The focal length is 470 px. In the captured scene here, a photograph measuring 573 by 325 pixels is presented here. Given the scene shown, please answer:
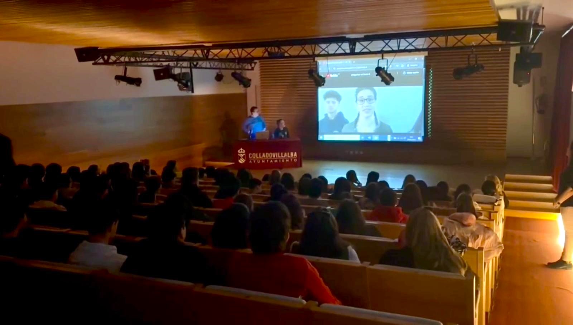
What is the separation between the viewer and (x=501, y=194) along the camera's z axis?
245 inches

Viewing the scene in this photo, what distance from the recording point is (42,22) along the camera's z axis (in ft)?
17.3

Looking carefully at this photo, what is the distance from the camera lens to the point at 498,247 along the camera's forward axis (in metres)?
3.83

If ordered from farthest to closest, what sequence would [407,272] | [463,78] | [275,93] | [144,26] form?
[275,93] → [463,78] → [144,26] → [407,272]

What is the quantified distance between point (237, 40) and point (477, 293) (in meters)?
5.85

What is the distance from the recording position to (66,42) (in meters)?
7.29

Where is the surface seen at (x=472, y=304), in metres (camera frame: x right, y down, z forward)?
(0.94, 0.72, 2.38)

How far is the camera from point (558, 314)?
402 cm

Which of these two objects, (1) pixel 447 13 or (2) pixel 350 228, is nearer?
(2) pixel 350 228

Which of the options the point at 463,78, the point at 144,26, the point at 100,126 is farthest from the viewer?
the point at 463,78

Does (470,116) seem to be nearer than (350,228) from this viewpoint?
No

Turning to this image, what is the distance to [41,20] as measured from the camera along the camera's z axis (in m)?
5.16

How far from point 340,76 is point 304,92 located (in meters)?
1.20

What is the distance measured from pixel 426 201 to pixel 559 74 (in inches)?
215

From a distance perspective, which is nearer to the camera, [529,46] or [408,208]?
[408,208]

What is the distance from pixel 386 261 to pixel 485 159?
8.69 m

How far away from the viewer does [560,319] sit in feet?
12.8

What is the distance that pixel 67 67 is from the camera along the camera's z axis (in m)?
7.91

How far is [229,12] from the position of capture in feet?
15.7

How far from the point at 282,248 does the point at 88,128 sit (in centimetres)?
694

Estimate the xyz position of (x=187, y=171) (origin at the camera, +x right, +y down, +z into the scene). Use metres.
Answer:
(-1.00, 0.09, 4.71)

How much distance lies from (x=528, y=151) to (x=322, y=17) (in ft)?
24.9

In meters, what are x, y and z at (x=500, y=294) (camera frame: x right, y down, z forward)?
(2.04, 1.26, 4.48)
